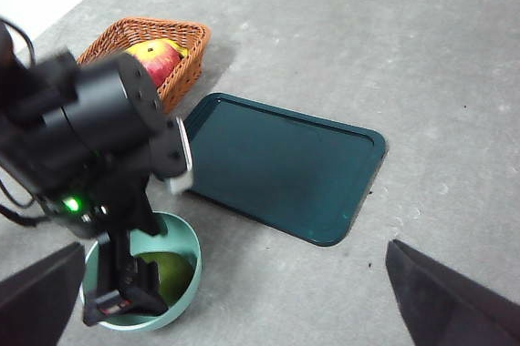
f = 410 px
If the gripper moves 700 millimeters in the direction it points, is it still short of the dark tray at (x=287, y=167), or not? no
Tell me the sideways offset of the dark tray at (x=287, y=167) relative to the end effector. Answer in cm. Approximately 6 centimeters right.
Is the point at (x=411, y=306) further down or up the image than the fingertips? The point at (x=411, y=306) is further down in the image.
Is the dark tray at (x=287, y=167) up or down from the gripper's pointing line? You'd move down.
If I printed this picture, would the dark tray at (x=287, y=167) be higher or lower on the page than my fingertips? In the picture, the dark tray at (x=287, y=167) appears higher than the fingertips.
